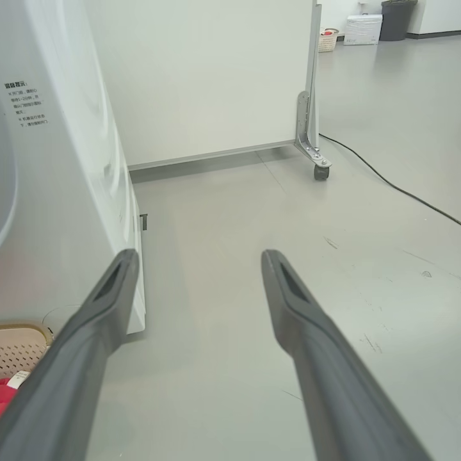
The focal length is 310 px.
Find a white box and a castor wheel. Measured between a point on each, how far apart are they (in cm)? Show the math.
White box: pixel (362, 32), depth ≈ 262.1 cm
Castor wheel: pixel (323, 170), depth ≈ 89.8 cm
Offset in the image plane ≈ 201.1 cm
Depth offset = 262.1 - 89.8 = 172.3 cm
Distance = √(offset in the image plane² + depth offset²) = √(201.1² + 172.3²) = 264.8 cm
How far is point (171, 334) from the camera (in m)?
0.582
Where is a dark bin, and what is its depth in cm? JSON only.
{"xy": [396, 27], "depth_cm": 259.1}
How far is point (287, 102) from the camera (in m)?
0.934
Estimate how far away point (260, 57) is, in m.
0.851
